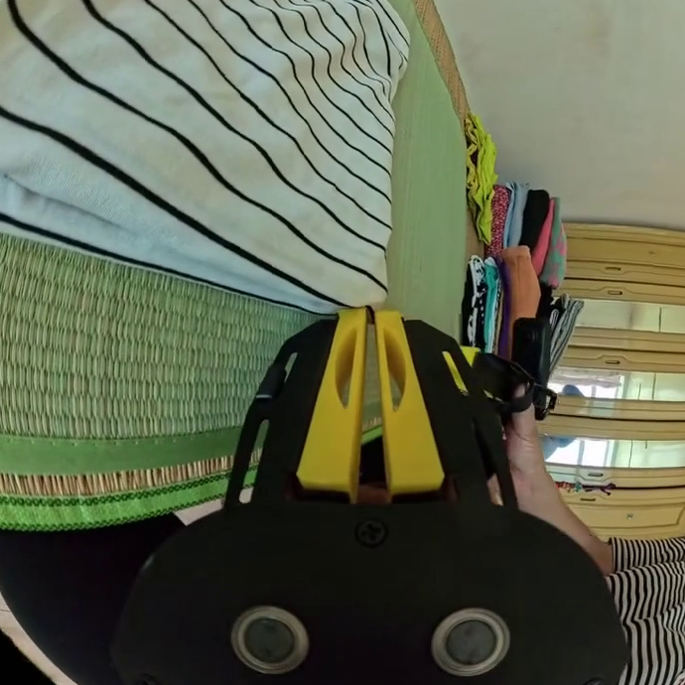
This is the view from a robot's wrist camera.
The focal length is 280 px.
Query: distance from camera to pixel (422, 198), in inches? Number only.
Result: 17.9
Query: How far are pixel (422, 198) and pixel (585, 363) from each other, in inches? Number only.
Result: 72.6
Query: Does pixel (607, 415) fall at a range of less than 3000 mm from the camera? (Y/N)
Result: Y
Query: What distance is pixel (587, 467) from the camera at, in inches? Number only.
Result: 54.5
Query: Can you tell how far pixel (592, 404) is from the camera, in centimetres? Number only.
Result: 142.1
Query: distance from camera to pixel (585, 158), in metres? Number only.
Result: 0.937
